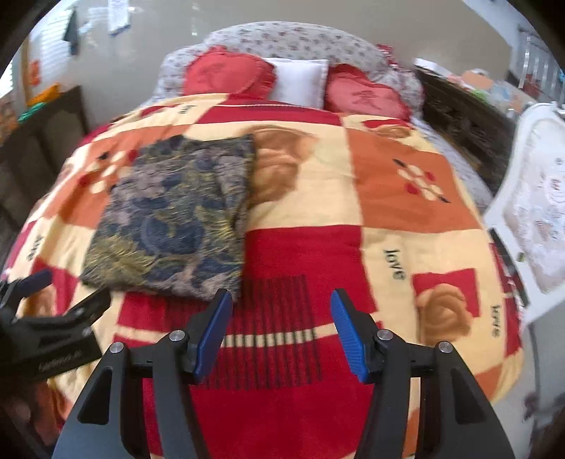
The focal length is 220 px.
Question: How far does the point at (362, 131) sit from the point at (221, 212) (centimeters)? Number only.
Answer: 35.5

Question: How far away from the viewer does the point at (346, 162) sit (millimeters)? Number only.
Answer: 343

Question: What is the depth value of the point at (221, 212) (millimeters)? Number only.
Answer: 231

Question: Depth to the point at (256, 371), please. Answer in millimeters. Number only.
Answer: 168

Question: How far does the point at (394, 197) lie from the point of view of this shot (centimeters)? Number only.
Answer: 33.2

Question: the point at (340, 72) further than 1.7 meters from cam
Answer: No.

